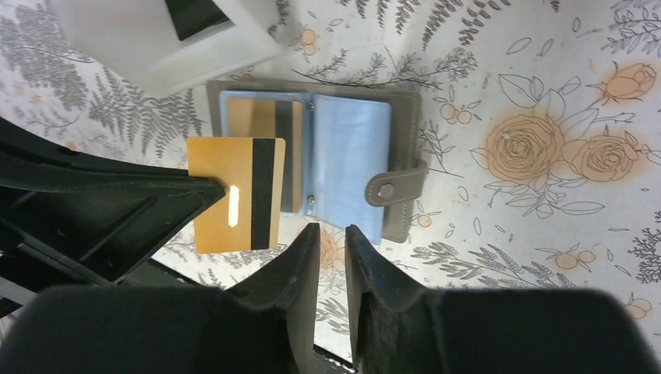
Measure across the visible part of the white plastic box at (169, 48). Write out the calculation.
True size ≈ 13.2 cm
Opposite edges: (76, 48), (282, 48)
Size in pixels = 282 − 76 = 206 px
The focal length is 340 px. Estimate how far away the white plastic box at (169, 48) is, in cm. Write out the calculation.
Depth = focal length × true size / size in pixels = 340 × 13.2 / 206 = 21.8 cm
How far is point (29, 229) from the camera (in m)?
0.156
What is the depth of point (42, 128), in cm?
39.7
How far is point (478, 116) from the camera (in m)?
0.201
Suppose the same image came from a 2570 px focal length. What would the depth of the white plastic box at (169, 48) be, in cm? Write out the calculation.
Depth = focal length × true size / size in pixels = 2570 × 13.2 / 206 = 164.7 cm
